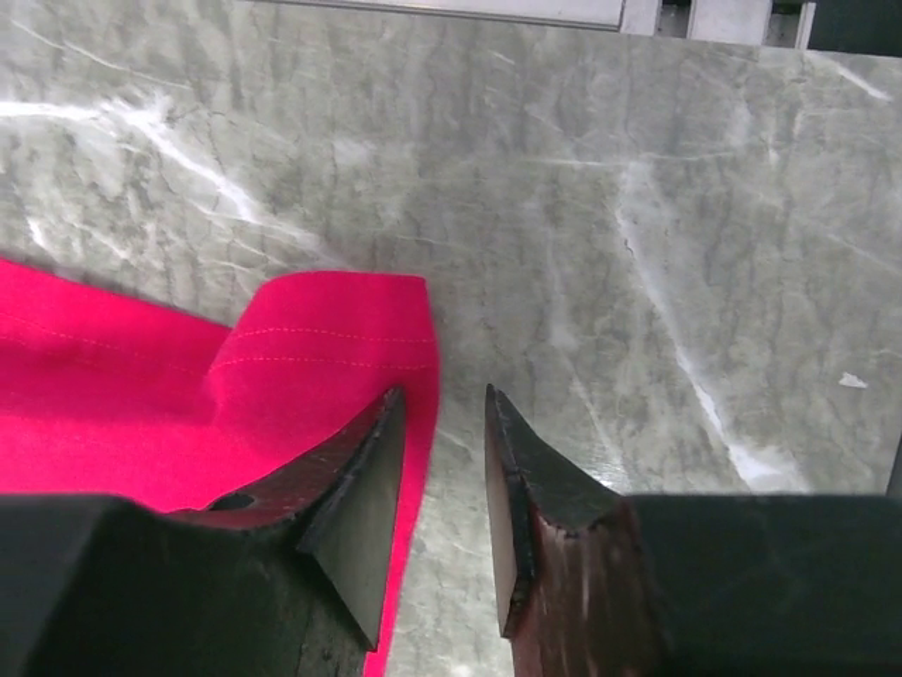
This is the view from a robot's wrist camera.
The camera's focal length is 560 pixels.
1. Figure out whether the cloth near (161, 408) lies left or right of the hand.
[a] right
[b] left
b
